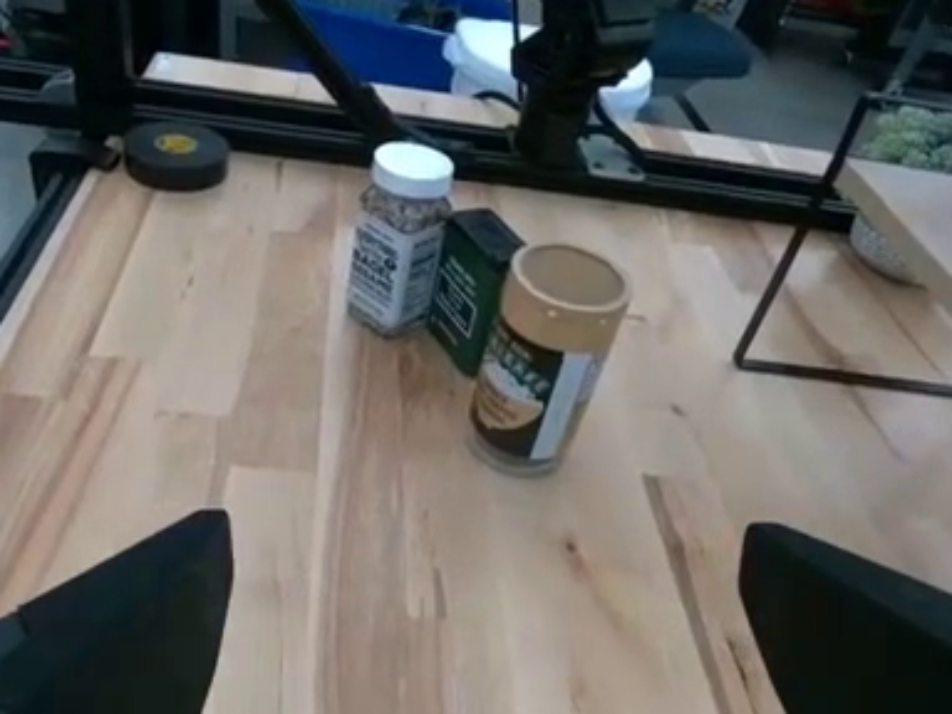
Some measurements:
the tan cylinder tip-to-tip length: 11.9 centimetres.
depth reading for the tan cylinder: 38.9 centimetres.
the white-lidded jar z distance from camera: 45.7 centimetres.
the white-lidded jar end-to-end length: 11.2 centimetres.
the white-lidded jar near (397, 244) to the tan cylinder near (568, 288) straight line: 11.4 centimetres.
the white-lidded jar aperture needed: 5.1 centimetres.
the tan cylinder breadth: 5.5 centimetres.
